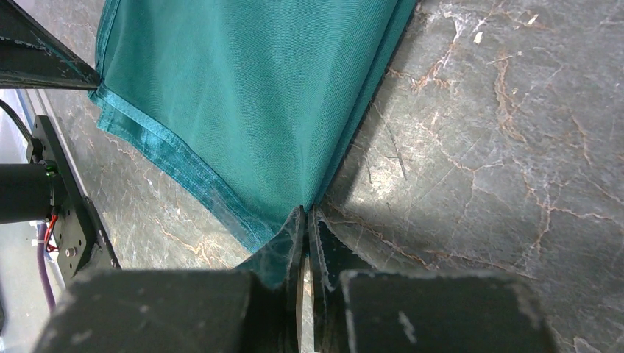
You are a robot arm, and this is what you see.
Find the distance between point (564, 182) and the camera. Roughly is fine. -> 10 centimeters
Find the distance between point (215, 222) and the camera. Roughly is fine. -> 20 centimeters
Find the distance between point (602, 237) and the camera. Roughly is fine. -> 10 centimeters
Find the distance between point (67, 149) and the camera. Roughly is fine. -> 36 centimeters
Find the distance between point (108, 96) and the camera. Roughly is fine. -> 25 centimeters
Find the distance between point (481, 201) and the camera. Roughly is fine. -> 11 centimeters
